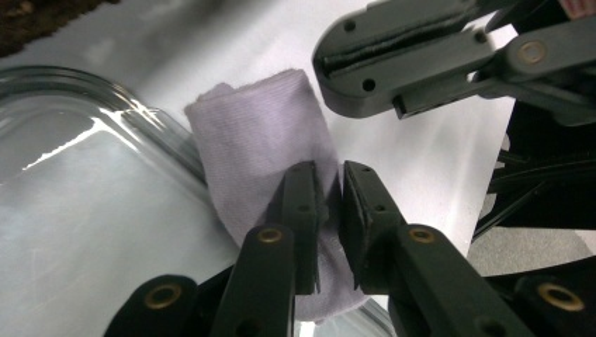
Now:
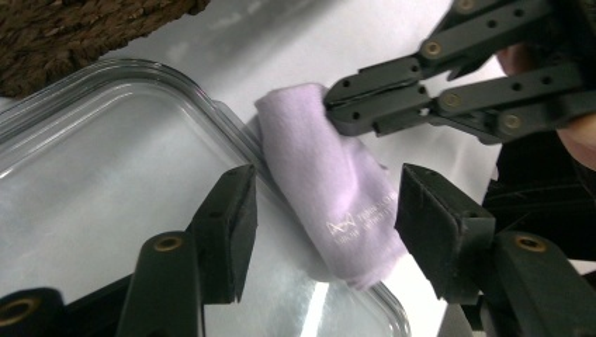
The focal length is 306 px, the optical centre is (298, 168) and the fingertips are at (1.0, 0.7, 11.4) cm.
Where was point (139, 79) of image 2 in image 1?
[46, 91]
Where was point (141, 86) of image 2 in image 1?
[49, 99]
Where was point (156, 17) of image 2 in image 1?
[52, 11]
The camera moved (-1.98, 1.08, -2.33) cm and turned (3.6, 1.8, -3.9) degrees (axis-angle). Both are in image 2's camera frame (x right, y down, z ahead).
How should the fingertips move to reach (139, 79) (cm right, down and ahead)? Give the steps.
Match in image 1: (46, 91)
Lens distortion: small
Without the rotation = (46, 91) rotated by (-3.6, -1.8, 3.9) degrees = (39, 92)
Parallax in x = 39 - 139 = -100 px
Pixels from centre = 39 - 298 = -259 px
Depth = (focal length × move right - pixels from centre × move ahead) / parallax = (306 × (-1.98) - (-259) × (-2.33)) / (-100) = (-605.88 - 603.47) / (-100) = -1209.35 / (-100) = 12.1 cm
Right of the camera = (x - centre x) × depth / focal length = (139 - 298) × 12.1 / 306 = -6.3 cm
Down from the camera = (y - centre y) × depth / focal length = (79 - 168) × 12.1 / 306 = -3.5 cm
From the fingertips = (right, down, depth) - fingertips = (-6.3, -3.5, 12.1) - (1.0, 0.7, 11.4) = (-7.3, -4.2, 0.7) cm
Between the fingers? no
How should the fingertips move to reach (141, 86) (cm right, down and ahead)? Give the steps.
Match in image 1: (49, 99)
Lens distortion: small
Without the rotation = (49, 99) rotated by (-3.6, -1.8, 3.9) degrees = (41, 100)
Parallax in x = 41 - 141 = -100 px
Pixels from centre = 41 - 298 = -257 px
Depth = (focal length × move right - pixels from centre × move ahead) / parallax = (306 × (-1.98) - (-257) × (-2.33)) / (-100) = (-605.88 - 598.81) / (-100) = -1204.69 / (-100) = 12.0 cm
Right of the camera = (x - centre x) × depth / focal length = (141 - 298) × 12.0 / 306 = -6.2 cm
Down from the camera = (y - centre y) × depth / focal length = (86 - 168) × 12.0 / 306 = -3.2 cm
From the fingertips = (right, down, depth) - fingertips = (-6.2, -3.2, 12.0) - (1.0, 0.7, 11.4) = (-7.2, -3.9, 0.6) cm
Between the fingers? no
